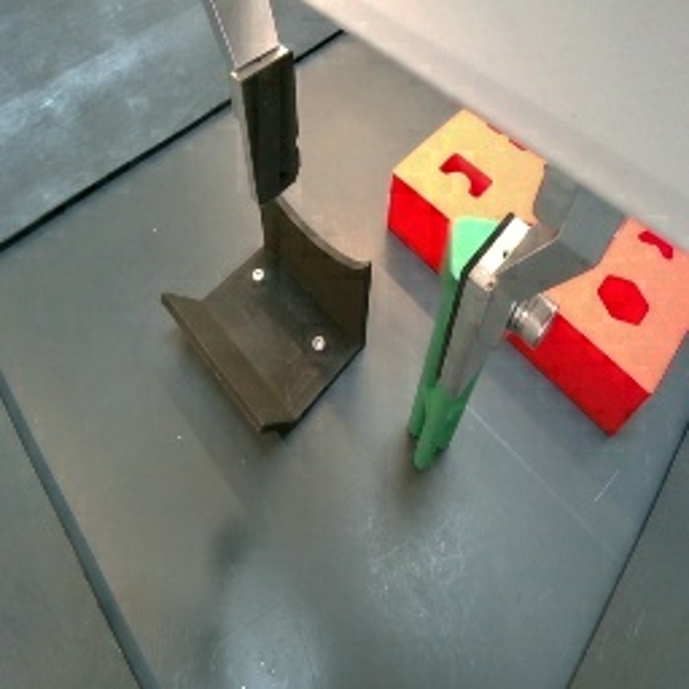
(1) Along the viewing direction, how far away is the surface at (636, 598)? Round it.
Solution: About 25 cm.
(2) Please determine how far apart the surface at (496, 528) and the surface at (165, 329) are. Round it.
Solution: About 28 cm.
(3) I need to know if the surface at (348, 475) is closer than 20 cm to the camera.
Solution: No.
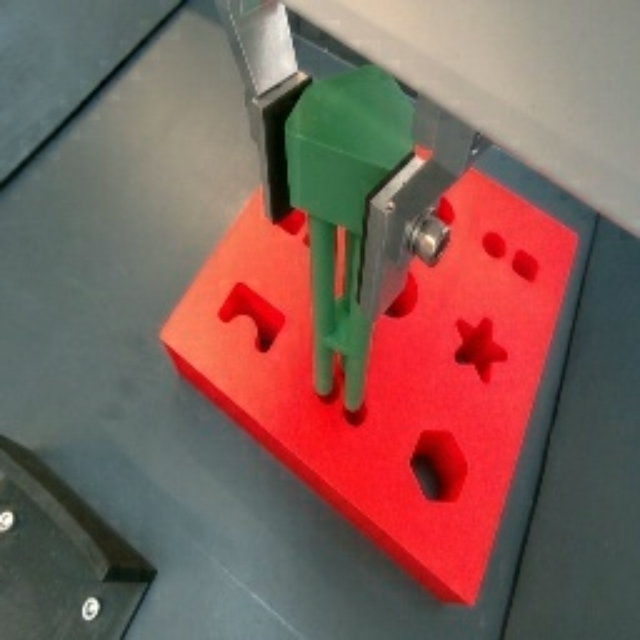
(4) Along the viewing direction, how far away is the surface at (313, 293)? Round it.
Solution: About 19 cm.
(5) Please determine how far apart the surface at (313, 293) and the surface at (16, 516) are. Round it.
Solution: About 24 cm.
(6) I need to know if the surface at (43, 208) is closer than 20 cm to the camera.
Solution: No.
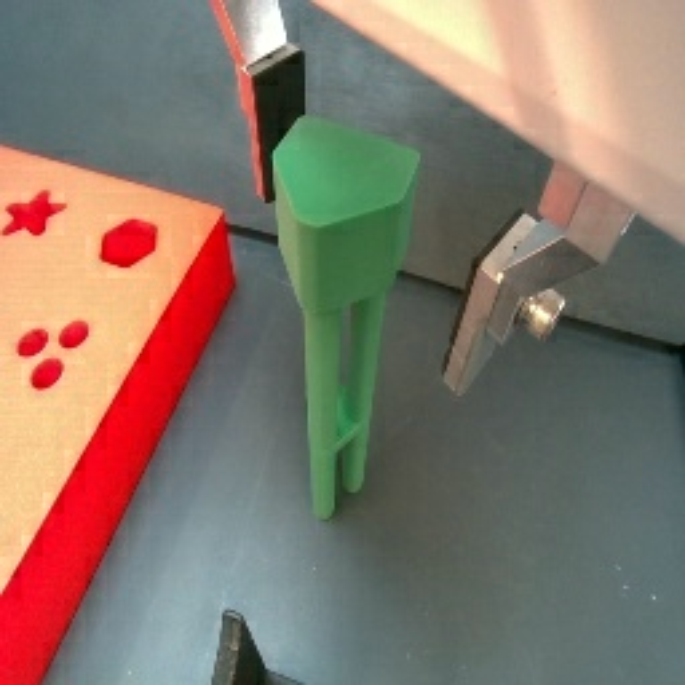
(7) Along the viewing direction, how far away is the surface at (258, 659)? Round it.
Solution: About 16 cm.
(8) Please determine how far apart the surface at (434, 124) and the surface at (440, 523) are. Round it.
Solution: About 20 cm.
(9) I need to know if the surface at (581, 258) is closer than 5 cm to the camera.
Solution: No.
